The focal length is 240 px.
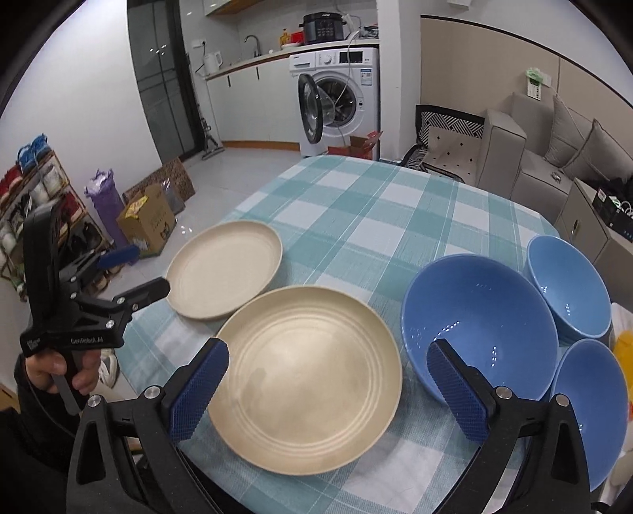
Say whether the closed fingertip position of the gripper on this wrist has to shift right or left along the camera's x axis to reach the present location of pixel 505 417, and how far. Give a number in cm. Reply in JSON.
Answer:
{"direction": "right", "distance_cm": 5.4}

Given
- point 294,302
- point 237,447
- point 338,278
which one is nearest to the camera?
point 237,447

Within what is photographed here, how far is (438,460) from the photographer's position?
16.6cm

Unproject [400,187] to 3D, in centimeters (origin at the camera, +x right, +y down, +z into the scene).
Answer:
(15.8, -18.7, 48.6)

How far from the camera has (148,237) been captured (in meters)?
1.011

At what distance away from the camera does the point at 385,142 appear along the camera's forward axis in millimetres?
1358

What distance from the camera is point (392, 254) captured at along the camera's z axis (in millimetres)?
353

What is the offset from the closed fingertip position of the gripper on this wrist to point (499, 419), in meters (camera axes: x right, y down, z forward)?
(0.051, 0.008, -0.079)

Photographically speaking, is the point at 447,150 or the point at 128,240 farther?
the point at 447,150

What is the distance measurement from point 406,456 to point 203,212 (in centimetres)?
156.8

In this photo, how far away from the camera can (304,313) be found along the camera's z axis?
0.919ft

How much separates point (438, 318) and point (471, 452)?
15.6 cm

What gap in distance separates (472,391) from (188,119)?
2.768 m

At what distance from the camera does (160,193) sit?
1.093 metres

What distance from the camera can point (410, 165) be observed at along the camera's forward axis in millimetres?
1505

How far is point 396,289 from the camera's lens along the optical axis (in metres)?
0.312

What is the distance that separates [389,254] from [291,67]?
1.616 metres

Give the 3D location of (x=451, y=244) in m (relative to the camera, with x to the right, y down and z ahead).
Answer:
(0.203, -0.048, 0.360)

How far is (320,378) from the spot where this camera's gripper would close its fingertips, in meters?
0.129

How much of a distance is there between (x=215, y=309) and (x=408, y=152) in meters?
1.685

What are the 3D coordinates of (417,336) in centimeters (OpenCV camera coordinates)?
(8.3, 5.8, 21.0)

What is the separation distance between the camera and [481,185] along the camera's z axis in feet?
3.243

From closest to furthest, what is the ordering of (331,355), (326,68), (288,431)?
(288,431), (331,355), (326,68)

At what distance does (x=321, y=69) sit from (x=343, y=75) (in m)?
0.161

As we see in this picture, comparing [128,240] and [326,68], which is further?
[326,68]

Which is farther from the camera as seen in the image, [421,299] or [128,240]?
[128,240]

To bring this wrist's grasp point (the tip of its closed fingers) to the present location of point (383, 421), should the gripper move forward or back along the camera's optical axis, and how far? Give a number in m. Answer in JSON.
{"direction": "forward", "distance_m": 0.051}
